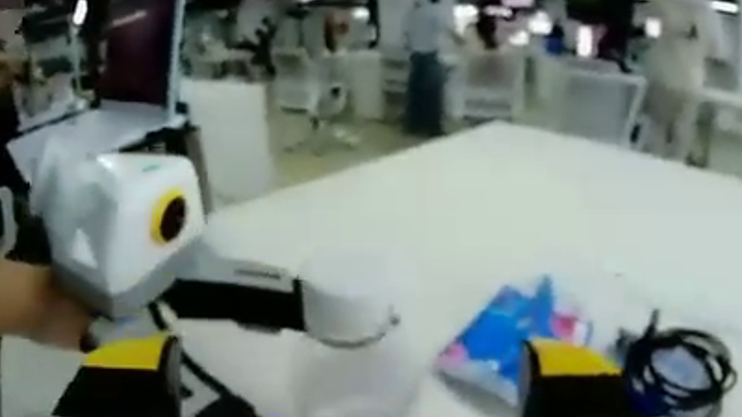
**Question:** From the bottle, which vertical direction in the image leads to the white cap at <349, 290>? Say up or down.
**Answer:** up

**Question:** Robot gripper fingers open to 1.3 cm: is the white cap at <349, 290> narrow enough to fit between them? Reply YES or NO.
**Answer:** NO

